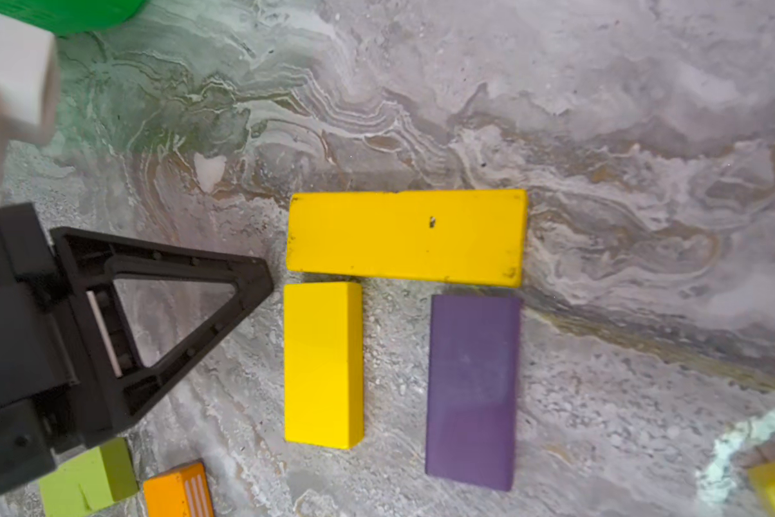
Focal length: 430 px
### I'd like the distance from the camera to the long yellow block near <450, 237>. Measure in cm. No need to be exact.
15 centimetres.

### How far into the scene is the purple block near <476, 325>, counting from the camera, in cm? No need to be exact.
15 centimetres.

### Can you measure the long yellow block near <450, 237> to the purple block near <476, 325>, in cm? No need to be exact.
3 centimetres.

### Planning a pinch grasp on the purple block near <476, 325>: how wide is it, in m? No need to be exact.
0.03 metres.

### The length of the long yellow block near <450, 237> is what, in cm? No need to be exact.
9 centimetres.

